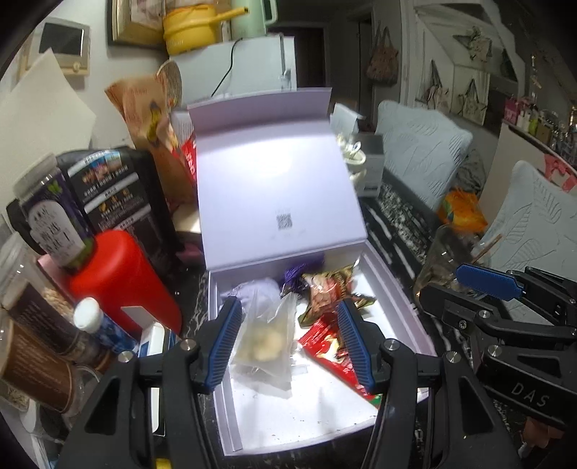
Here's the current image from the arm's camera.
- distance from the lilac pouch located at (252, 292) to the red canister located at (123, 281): 14.4cm
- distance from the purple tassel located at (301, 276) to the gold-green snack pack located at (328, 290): 4.2cm
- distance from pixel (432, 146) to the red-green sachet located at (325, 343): 65.4cm
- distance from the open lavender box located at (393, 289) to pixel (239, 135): 31.2cm
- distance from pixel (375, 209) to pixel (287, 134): 25.5cm
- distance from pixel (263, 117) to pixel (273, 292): 26.9cm
